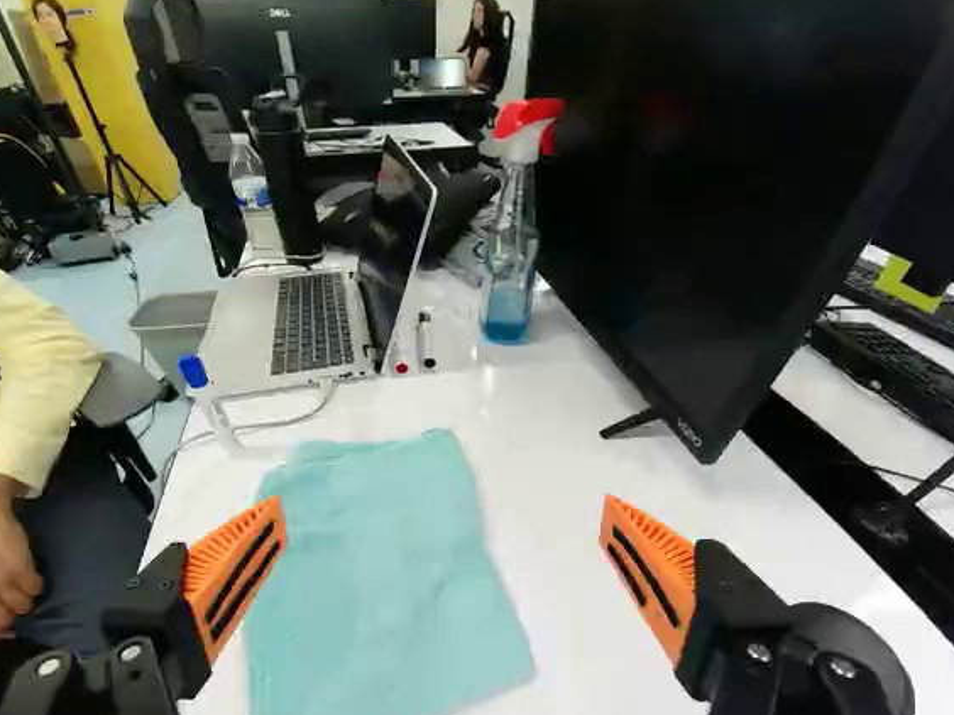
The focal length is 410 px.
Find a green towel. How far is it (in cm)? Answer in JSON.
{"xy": [388, 604], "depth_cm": 29.1}
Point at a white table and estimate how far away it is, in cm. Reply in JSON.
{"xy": [557, 428], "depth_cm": 43.8}
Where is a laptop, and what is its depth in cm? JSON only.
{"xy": [293, 325], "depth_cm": 56.4}
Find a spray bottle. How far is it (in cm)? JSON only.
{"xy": [509, 251], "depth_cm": 49.2}
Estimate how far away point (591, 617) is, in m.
0.294
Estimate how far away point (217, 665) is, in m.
0.269
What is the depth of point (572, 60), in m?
0.434
